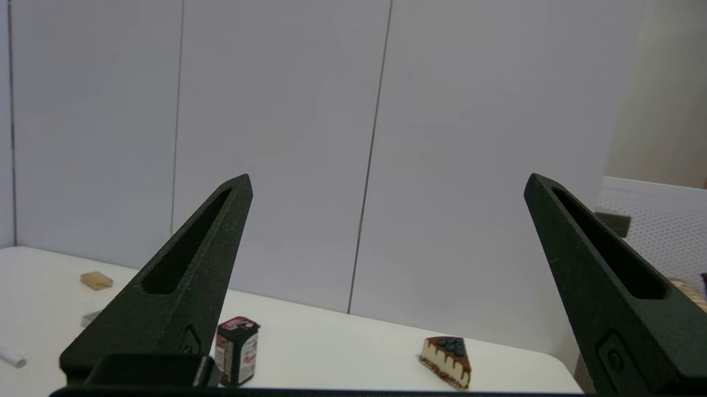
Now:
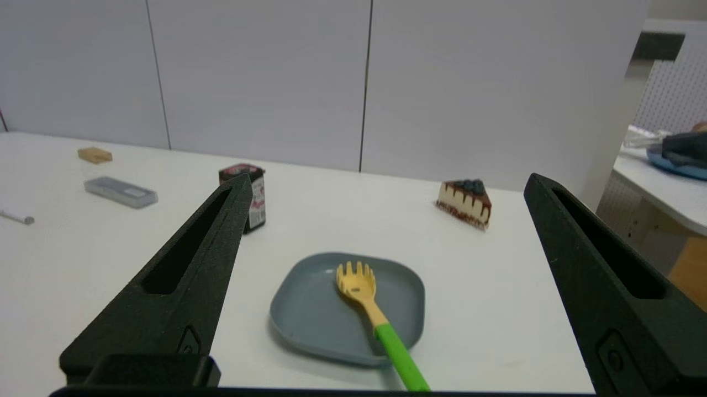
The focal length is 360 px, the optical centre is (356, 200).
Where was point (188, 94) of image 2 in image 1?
hidden
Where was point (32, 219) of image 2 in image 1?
[24, 362]
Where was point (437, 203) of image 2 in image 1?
[420, 357]
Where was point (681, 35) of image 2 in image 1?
[627, 217]
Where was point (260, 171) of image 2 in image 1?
[256, 326]
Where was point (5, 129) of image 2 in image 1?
[14, 243]
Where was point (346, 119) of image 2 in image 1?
[339, 264]
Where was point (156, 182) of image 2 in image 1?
hidden
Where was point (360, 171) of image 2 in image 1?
[349, 312]
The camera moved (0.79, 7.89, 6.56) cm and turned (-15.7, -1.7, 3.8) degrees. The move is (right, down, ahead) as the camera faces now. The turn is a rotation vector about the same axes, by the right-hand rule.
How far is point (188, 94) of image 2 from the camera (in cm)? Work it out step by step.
Same point in image 1: hidden, so can't triangulate
Depth by eye ≈ 69.0 cm
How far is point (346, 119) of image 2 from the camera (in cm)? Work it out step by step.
Same point in image 1: (339, 264)
Lens distortion: small
Corrected for the turn = (339, 264) rotated by (15.7, 1.7, -3.8) degrees = (351, 165)
Shift in y = 165 - 119 = 46 px
Pixels from centre = 165 - 200 = -35 px
Depth = (focal length × move down - pixels from centre × move ahead) / shift = (360 × 7.89 - (-35) × 6.56) / 46 = (2840.4 - (-229.6)) / 46 = 3070 / 46 = 66.7 cm
